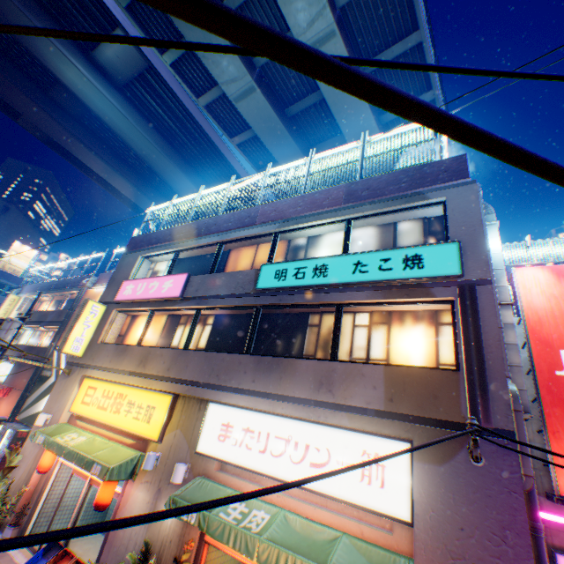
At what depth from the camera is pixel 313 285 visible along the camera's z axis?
8.24 meters

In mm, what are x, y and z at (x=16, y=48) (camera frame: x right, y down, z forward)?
(-19698, -17346, 20906)

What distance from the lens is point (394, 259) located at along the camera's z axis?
7.39 meters

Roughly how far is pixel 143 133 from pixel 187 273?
61.9ft

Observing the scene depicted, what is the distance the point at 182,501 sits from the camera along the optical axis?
6340 millimetres

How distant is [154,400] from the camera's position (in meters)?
9.41

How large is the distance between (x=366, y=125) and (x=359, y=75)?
20887mm

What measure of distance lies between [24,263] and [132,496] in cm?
4600

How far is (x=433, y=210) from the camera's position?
8.12 m

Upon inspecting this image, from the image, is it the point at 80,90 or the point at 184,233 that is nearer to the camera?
the point at 184,233

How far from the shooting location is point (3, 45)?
20.8 meters

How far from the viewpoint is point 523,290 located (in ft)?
23.3

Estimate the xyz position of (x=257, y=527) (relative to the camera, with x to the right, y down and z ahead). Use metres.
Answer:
(-0.48, 4.91, 5.64)

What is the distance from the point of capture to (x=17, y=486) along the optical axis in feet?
34.6

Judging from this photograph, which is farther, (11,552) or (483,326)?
(11,552)

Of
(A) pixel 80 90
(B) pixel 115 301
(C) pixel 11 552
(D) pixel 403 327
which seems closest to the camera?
(D) pixel 403 327

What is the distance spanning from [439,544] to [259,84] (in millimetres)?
21492

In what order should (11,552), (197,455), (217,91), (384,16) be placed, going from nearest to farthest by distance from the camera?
(197,455) → (11,552) → (384,16) → (217,91)

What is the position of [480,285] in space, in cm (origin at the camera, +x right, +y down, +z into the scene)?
(436, 7, 619)

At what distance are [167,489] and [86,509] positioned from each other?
272 inches

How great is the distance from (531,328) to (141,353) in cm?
1206

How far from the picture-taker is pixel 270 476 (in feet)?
21.3
